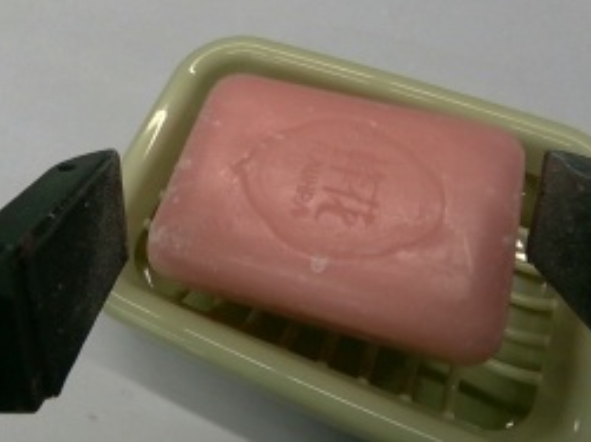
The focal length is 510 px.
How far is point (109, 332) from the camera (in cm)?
14.6
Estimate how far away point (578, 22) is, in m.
0.182
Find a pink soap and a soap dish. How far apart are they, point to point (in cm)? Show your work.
Pink soap: pixel (337, 212), depth ≈ 11.0 cm
Soap dish: pixel (389, 393), depth ≈ 10.7 cm
Gap across the image ≈ 3.9 cm
Depth gap = 11.0 − 10.7 = 0.3 cm
Total distance = √(gap across the image² + depth gap²) = √(3.9² + 0.3²) = 3.9 cm
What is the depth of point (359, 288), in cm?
10.4
